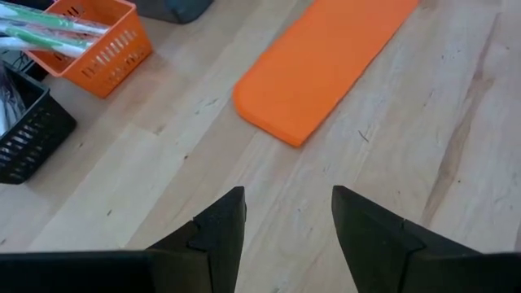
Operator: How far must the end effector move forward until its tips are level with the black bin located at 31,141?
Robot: 153 millimetres.
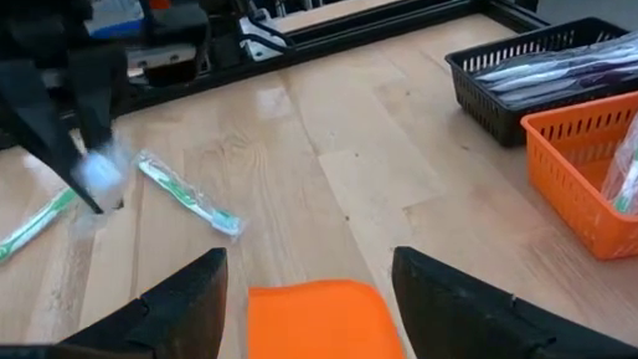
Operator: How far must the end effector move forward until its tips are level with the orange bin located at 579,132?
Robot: 212 millimetres.
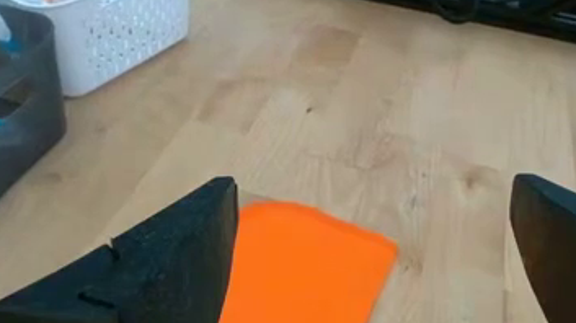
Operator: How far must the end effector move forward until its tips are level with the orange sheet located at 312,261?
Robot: 157 millimetres.
